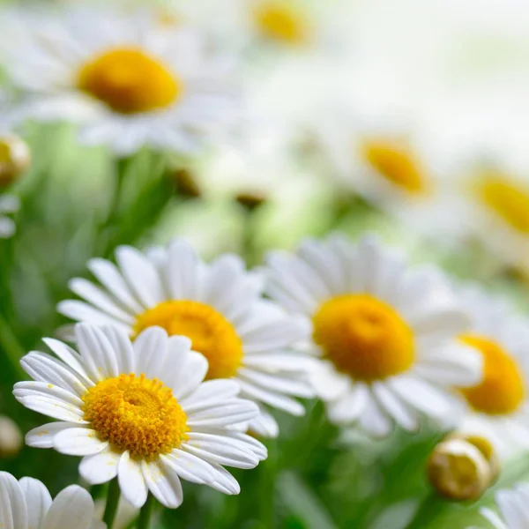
Distance to point 174,101 exceeds distance to the yellow disc floret located at 198,332 by how much?
5.0 cm
Checking: how far is point 167,54 from my camera right now?
22.8 cm
distance camera the blurred white flower located at 376,332
19.0 cm
Tell me the distance from the viewpoint to point 519,434.
19.6 cm
Give me the range from the camera to the small round bud located at 458,470.
17.1 cm
Quick one: depth of the chamomile flower located at 203,319?
17.2 cm
